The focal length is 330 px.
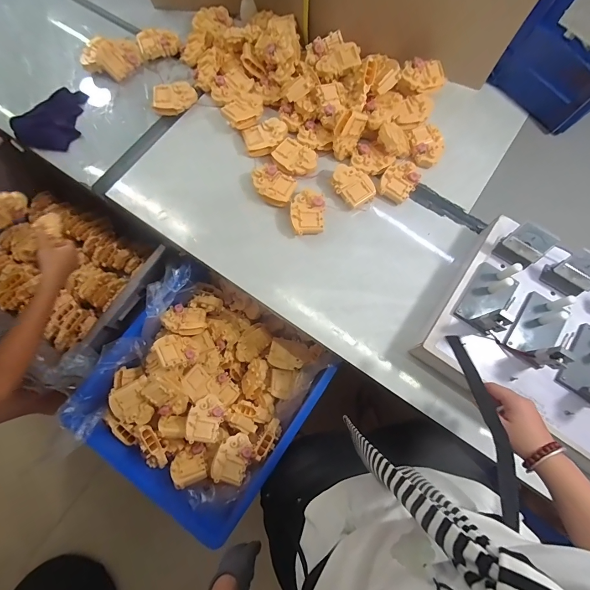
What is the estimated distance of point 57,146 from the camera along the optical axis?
719 mm

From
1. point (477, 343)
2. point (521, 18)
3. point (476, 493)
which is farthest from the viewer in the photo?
point (521, 18)

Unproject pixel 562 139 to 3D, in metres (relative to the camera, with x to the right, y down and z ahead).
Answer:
(0.619, -0.360, 0.754)

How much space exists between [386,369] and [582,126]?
2.314 feet

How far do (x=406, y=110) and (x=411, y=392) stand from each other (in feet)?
2.018

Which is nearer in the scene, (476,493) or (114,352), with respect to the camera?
(476,493)

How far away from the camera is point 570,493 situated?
1.284ft

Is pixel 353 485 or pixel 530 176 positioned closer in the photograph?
pixel 353 485

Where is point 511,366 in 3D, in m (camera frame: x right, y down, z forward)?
(0.368, 0.122, 0.553)

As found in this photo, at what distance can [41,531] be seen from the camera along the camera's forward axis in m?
1.246

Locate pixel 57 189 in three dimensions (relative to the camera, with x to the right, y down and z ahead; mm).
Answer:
(-676, -299, 927)

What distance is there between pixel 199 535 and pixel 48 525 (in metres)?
1.114

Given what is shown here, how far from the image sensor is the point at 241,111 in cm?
71.7

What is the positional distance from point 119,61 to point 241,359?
757 mm

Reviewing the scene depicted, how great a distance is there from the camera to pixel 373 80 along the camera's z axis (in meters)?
0.662

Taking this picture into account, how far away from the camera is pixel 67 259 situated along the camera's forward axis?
2.085 ft

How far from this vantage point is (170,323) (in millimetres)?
720

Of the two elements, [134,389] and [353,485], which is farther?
[134,389]

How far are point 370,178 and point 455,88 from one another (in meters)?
0.323

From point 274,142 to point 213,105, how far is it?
0.608ft

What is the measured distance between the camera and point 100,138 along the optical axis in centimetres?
75.3

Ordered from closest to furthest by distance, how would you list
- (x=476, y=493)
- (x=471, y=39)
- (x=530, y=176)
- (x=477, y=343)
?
(x=476, y=493)
(x=477, y=343)
(x=471, y=39)
(x=530, y=176)

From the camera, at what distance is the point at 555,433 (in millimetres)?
530
